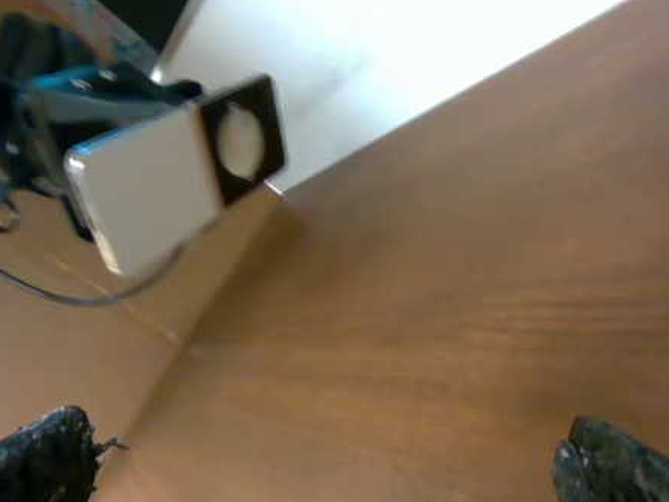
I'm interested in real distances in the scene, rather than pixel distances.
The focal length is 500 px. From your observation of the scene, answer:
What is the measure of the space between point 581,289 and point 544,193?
0.120 m

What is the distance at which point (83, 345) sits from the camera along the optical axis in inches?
36.06

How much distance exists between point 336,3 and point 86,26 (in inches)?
24.24

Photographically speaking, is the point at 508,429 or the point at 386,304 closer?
the point at 508,429

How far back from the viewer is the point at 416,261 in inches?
20.04

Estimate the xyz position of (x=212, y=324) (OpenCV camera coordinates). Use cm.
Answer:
(-22.7, 13.7, 91.9)

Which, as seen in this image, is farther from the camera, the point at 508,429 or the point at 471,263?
the point at 471,263

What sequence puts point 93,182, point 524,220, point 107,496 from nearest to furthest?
1. point 93,182
2. point 524,220
3. point 107,496

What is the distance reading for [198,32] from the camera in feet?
2.833

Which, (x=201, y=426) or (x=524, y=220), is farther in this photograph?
(x=201, y=426)

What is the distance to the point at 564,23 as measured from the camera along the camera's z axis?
57.8 centimetres

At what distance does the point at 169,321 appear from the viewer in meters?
1.005

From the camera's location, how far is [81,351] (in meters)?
0.912

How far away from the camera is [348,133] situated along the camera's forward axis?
2.971 feet

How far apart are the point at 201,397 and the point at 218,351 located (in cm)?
9.3

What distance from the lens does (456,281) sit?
1.429 feet

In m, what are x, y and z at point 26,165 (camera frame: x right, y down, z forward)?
(-0.212, -0.059, 0.338)

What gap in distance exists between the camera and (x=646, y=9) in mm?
479

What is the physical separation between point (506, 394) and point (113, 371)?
0.825 meters

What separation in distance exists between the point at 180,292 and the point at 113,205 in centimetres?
80.6

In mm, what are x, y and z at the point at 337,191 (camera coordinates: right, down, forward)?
(5, -103, 860)

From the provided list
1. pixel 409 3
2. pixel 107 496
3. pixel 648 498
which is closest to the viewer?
pixel 648 498

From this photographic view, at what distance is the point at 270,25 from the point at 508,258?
57.4 centimetres
